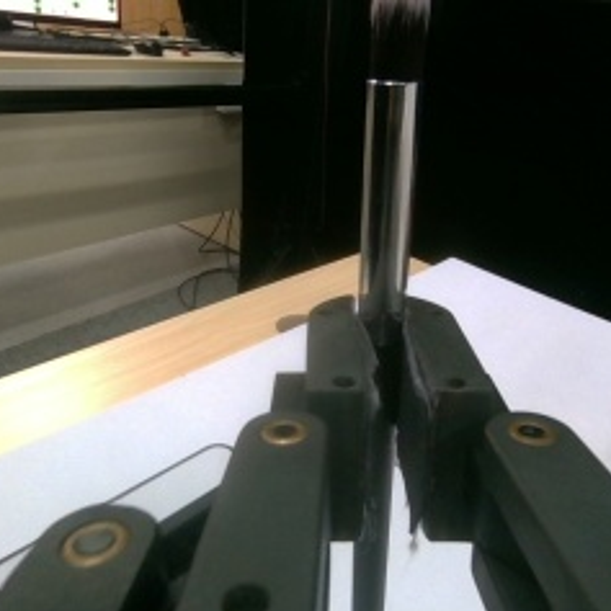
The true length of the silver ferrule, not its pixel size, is 4.2 cm.
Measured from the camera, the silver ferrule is 8.4 cm away.
